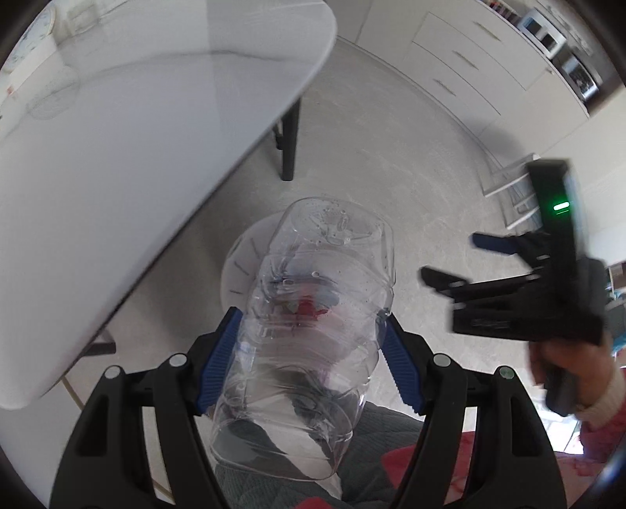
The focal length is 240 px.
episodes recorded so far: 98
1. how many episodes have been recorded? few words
98 episodes
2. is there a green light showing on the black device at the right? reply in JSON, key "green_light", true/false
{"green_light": true}
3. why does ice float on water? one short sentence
Ice is less dense than liquid water.
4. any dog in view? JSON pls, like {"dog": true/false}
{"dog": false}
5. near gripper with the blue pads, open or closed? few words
open, jaws apart
6. Point 254,141 or the white slotted waste basket near 241,266, farther from camera?
white slotted waste basket near 241,266
